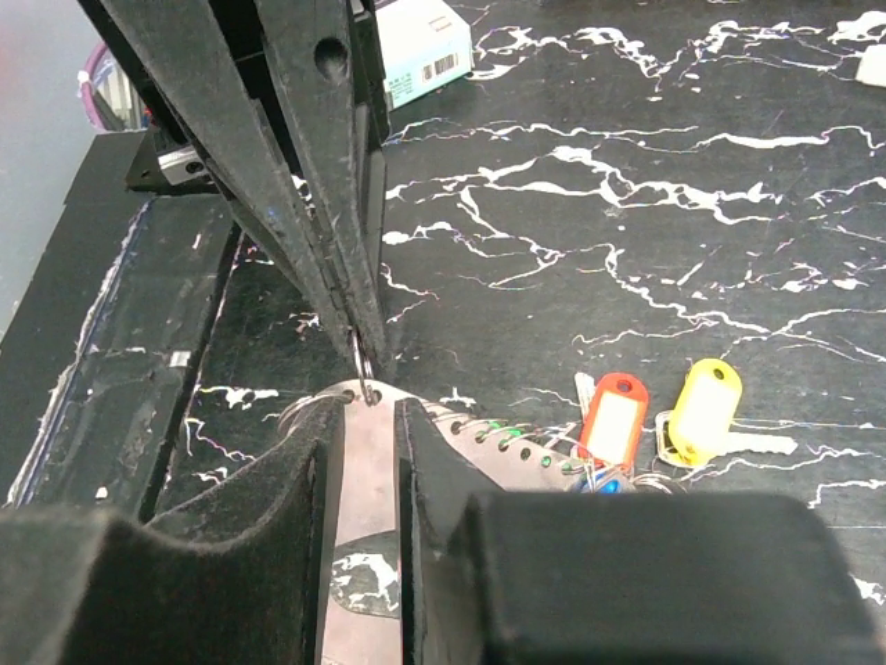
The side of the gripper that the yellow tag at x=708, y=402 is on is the right.
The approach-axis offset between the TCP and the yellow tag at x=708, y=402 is five centimetres.
